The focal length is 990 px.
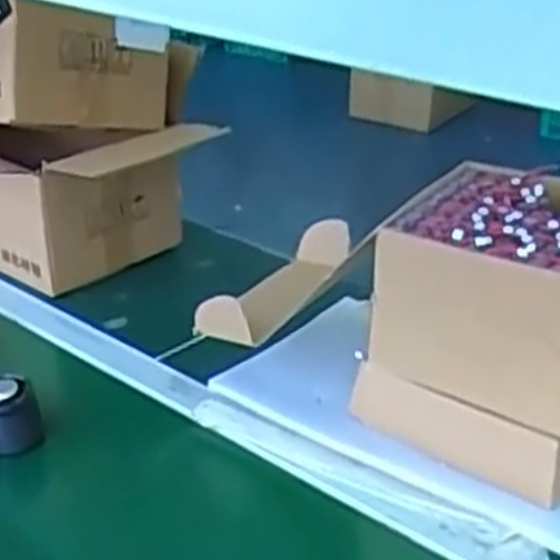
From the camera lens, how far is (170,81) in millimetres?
1233

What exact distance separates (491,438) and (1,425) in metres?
0.44

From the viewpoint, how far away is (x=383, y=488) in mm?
859

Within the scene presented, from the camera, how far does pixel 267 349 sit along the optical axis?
107.1 centimetres

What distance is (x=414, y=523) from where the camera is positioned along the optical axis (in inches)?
32.65

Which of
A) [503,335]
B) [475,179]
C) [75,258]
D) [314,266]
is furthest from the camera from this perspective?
[75,258]

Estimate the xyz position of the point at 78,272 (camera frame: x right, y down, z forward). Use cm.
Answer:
(-25.9, -0.9, 126.9)

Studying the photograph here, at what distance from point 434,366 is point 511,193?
172 millimetres

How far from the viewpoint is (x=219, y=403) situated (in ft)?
3.17

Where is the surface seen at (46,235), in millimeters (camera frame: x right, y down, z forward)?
(-288, -55, 1215)

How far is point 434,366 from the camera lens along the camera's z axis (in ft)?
2.81

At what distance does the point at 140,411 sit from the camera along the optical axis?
1.04 meters

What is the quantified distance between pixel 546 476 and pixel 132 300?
23.44 inches

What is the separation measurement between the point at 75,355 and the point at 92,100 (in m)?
0.29

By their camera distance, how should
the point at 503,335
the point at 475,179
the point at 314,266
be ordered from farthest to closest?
the point at 314,266 → the point at 475,179 → the point at 503,335

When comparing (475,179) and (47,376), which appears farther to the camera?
(47,376)

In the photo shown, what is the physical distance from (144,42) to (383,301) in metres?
0.47

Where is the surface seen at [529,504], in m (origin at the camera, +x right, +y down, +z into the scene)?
(0.206, 0.186, 0.824)

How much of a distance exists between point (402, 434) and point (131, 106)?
530 millimetres

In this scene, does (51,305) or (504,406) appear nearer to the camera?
(504,406)

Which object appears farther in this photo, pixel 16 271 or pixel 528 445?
pixel 16 271

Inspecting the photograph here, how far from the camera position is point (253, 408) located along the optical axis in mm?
966

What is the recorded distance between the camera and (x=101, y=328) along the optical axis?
1098 millimetres
